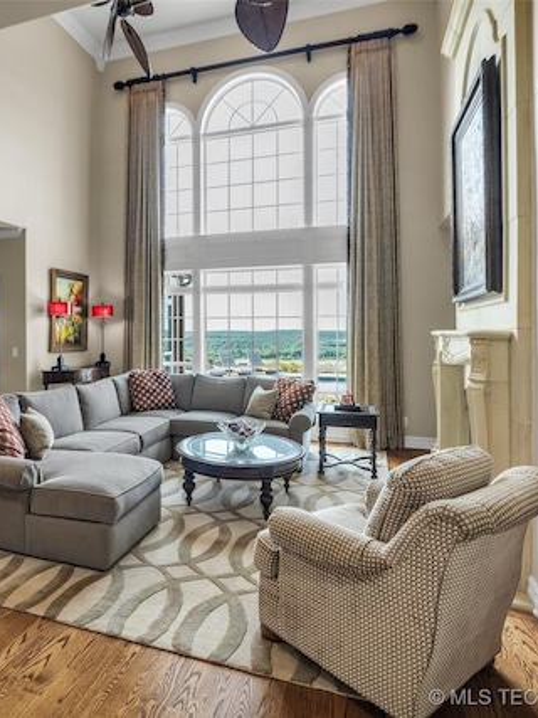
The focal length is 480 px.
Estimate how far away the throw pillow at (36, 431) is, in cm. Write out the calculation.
Opposite edges: (27, 408), (43, 458)
Actual size: about 33.9 cm
Size in the image = sqrt((43 - 27)^2 + (458 - 408)^2) = 52 px
Depth = focal length * actual size / size in the image = 480 * 33.9 / 52 = 312.9 cm
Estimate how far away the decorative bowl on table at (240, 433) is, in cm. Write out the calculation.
Opposite edges: (218, 428), (264, 428)
Actual size: about 35.8 cm
Size in the image = 264 - 218 = 46 px
Depth = focal length * actual size / size in the image = 480 * 35.8 / 46 = 373.6 cm
